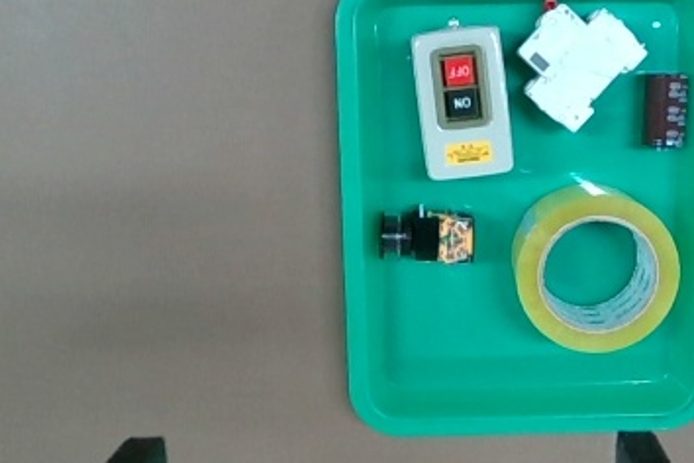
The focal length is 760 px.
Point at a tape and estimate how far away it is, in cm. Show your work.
Location: (626, 318)
Opposite edges: (516, 231), (669, 308)
Size in pixels = sqrt((669 - 516)^2 + (308 - 231)^2) = 171 px
True size ≈ 11.6 cm
Distance = focal length * true size / size in pixels = 760 * 11.6 / 171 = 51.6 cm
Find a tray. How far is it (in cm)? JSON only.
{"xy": [447, 358], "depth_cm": 57.2}
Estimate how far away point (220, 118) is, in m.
0.55
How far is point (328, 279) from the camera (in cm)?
56.2
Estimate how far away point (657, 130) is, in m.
0.52
